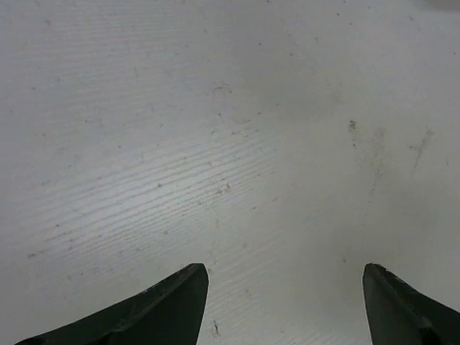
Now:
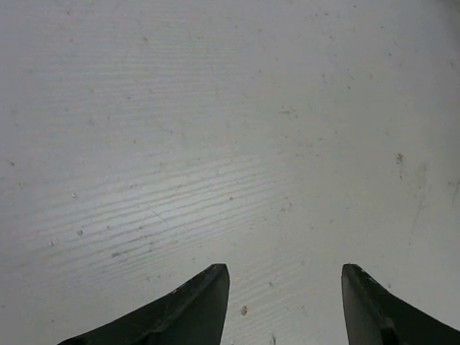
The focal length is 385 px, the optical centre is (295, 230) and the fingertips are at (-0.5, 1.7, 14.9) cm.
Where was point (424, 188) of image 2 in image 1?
[381, 155]
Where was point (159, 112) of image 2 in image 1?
[70, 101]
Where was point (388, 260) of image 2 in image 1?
[343, 235]
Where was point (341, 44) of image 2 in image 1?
[280, 8]
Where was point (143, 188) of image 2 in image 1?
[57, 184]
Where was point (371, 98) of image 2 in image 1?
[318, 63]
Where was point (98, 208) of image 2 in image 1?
[7, 209]
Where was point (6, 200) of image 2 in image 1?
out of view
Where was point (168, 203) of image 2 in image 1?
[87, 197]
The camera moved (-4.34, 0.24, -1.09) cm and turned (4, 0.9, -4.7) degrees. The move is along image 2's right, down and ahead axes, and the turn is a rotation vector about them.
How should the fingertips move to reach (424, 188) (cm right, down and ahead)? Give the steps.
Match in image 1: (381, 155)
Lens distortion: small
With the camera's turn undone = (381, 155) rotated by (-4, -0.9, 4.7) degrees = (378, 190)
Disparity in x = 378 - 424 = -46 px
Pixels from centre = 378 - 295 = 83 px
Depth = (focal length · move right - pixels from centre · move ahead) / disparity = (385 · (-4.34) - 83 · (-1.09)) / (-46) = (-1670.9 - (-90.47)) / (-46) = -1580.43 / (-46) = 34.4 cm
Right of the camera = (x - centre x) · depth / focal length = (424 - 295) · 34.4 / 385 = 11.5 cm
Down from the camera = (y - centre y) · depth / focal length = (188 - 230) · 34.4 / 385 = -3.8 cm
Offset = (right, down, depth) - fingertips = (11.5, -3.8, 34.4) - (-0.5, 1.7, 14.9) = (12.0, -5.5, 19.5) cm
Between the fingers? no
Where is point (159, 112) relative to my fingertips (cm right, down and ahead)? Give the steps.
Match in image 1: (70, 101)
Lens distortion: small
With the camera's turn undone = (70, 101) rotated by (-4, -0.9, 4.7) degrees = (77, 111)
Disparity in x = 77 - 159 = -82 px
Pixels from centre = 77 - 295 = -218 px
Depth = (focal length · move right - pixels from centre · move ahead) / disparity = (385 · (-4.34) - (-218) · (-1.09)) / (-82) = (-1670.9 - 237.62) / (-82) = -1908.52 / (-82) = 23.3 cm
Right of the camera = (x - centre x) · depth / focal length = (159 - 295) · 23.3 / 385 = -8.2 cm
Down from the camera = (y - centre y) · depth / focal length = (112 - 230) · 23.3 / 385 = -7.1 cm
Offset = (right, down, depth) - fingertips = (-8.2, -7.1, 23.3) - (-0.5, 1.7, 14.9) = (-7.7, -8.8, 8.4) cm
Between the fingers? no
